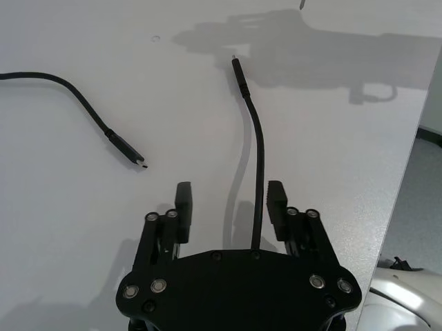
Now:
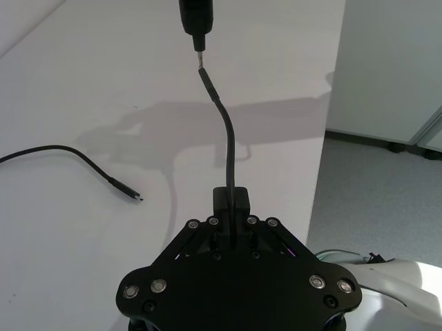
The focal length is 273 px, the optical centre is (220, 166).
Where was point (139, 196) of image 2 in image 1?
[143, 162]
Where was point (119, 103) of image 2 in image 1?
[139, 31]
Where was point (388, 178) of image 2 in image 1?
[430, 179]
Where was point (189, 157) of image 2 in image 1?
[219, 118]
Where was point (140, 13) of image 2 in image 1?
out of view
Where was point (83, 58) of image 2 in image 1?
out of view
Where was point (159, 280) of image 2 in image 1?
on the gripper
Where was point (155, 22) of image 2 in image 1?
out of view
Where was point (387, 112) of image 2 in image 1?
out of view
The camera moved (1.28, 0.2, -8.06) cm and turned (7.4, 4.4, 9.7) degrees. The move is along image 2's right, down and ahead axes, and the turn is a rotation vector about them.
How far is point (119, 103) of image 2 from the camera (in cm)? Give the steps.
Same point in image 1: (139, 31)
Lens distortion: small
Without the rotation = (139, 31) rotated by (-7.4, -4.4, -9.7) degrees = (102, 86)
Shift in x = 102 - 119 = -17 px
Pixels from centre = 102 - 220 = -118 px
Depth = (focal length * move right - pixels from centre * move ahead) / shift = (273 * 1.28 - (-118) * (-8.06)) / (-17) = (349.44 - 951.08) / (-17) = -601.64 / (-17) = 35.4 cm
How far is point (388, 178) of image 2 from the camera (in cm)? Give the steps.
Same point in image 1: (430, 179)
Lens distortion: small
Without the rotation = (430, 179) rotated by (-7.4, -4.4, -9.7) degrees = (402, 180)
Shift in x = 402 - 388 = 14 px
Pixels from centre = 402 - 220 = 182 px
Depth = (focal length * move right - pixels from centre * move ahead) / shift = (273 * 1.28 - 182 * (-8.06)) / 14 = (349.44 - (-1466.92)) / 14 = 1816.36 / 14 = 129.7 cm
